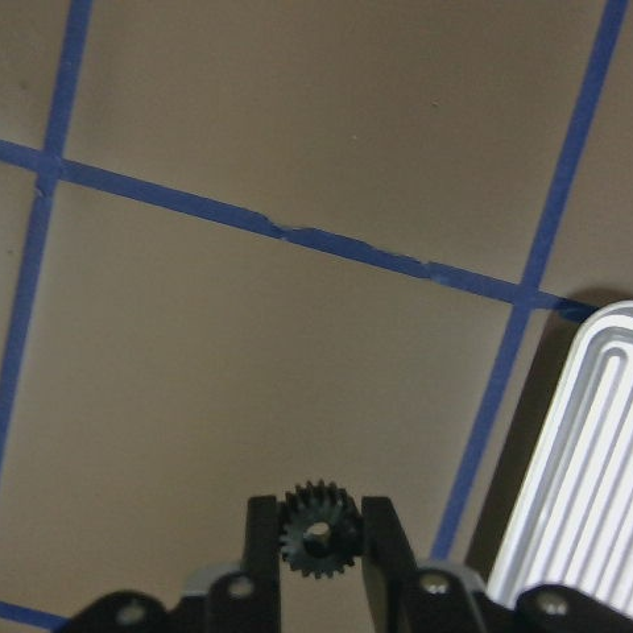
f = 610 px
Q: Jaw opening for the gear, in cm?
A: 1.8 centimeters
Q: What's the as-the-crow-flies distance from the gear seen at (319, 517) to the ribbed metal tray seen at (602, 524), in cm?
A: 25.9 centimeters
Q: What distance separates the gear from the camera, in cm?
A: 14.3 centimeters
